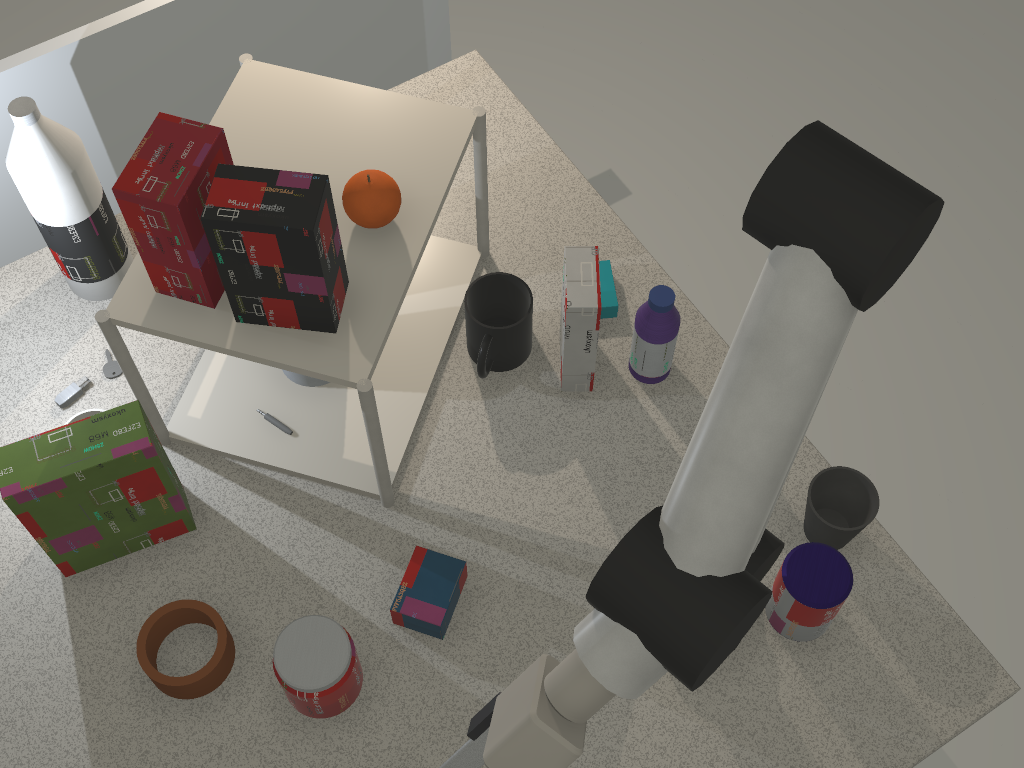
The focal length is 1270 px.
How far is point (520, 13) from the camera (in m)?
2.735
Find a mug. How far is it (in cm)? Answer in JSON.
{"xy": [498, 309], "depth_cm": 159.0}
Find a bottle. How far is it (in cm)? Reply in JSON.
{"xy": [654, 336], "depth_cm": 146.8}
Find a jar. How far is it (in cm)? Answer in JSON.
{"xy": [317, 666], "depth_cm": 127.7}
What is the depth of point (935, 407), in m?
2.240
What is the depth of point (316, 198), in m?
1.147
